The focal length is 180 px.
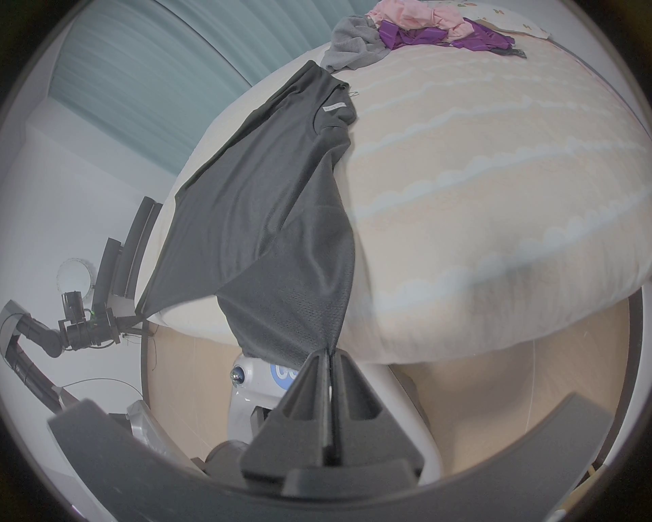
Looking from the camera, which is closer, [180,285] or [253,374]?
[180,285]

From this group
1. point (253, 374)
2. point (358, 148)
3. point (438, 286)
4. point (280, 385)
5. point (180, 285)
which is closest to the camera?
point (438, 286)

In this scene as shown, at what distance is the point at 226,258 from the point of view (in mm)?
213

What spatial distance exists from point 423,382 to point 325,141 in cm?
61.5

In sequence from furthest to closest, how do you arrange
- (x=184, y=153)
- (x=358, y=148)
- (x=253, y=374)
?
(x=184, y=153), (x=253, y=374), (x=358, y=148)

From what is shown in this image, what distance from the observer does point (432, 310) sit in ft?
0.345

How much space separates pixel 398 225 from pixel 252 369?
1.348 feet

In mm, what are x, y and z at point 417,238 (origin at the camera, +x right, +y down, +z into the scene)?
(66, -16, 118)

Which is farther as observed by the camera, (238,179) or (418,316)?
(238,179)

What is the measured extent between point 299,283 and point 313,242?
0.034 m

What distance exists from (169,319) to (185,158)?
7.982ft

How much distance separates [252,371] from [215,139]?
2.722ft

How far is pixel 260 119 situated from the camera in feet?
1.063

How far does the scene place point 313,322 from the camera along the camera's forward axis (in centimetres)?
11.9

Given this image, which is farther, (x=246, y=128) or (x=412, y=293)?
(x=246, y=128)

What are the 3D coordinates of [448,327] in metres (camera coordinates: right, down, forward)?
(0.083, 0.045, 0.101)

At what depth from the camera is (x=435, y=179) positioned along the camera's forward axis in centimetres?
12.2

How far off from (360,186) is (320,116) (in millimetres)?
157

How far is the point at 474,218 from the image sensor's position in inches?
3.96

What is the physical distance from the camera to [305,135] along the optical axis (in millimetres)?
218

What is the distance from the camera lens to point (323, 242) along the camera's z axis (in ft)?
0.441

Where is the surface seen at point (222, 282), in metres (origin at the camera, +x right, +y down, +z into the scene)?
(-0.132, 0.029, 0.203)

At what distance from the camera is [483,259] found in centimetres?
9.2
